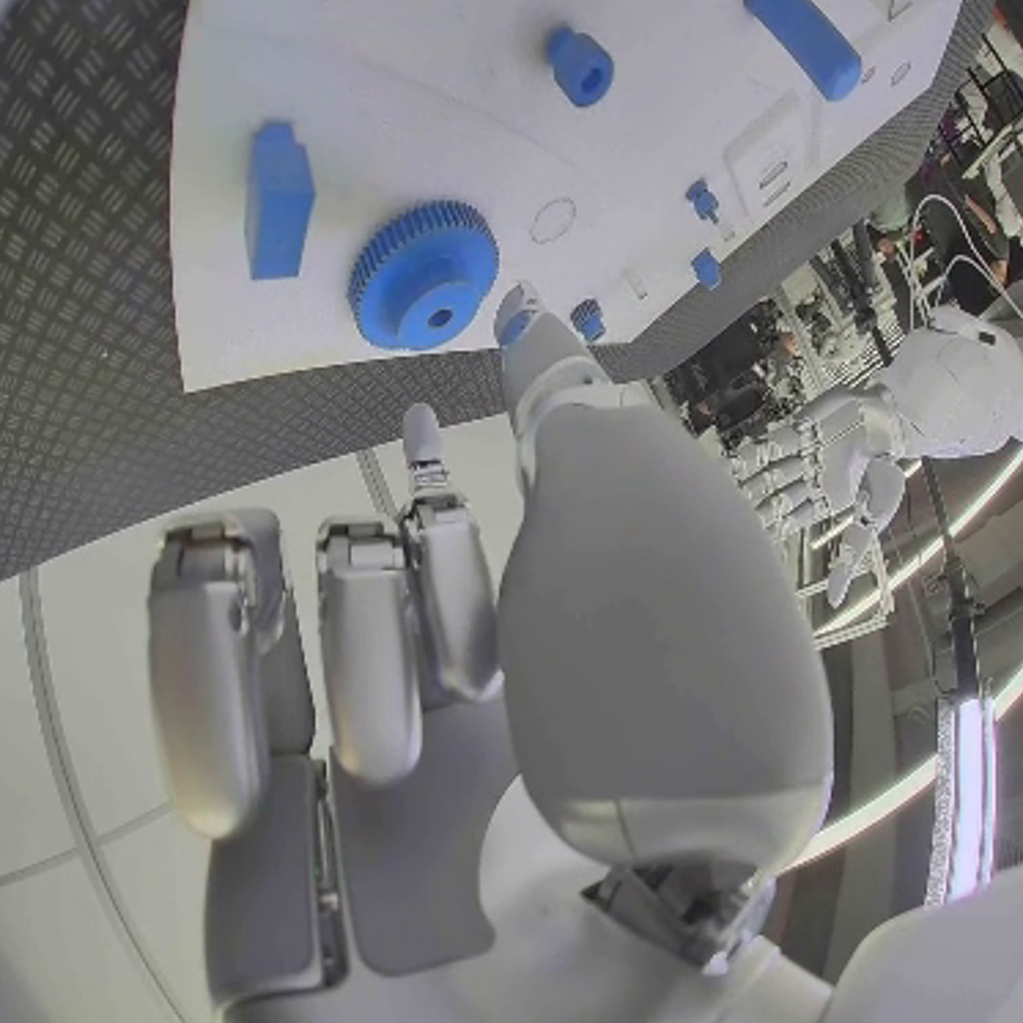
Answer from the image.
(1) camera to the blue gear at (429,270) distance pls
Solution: Roughly 12 cm.
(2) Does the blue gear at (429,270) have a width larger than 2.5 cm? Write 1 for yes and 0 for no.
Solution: 1
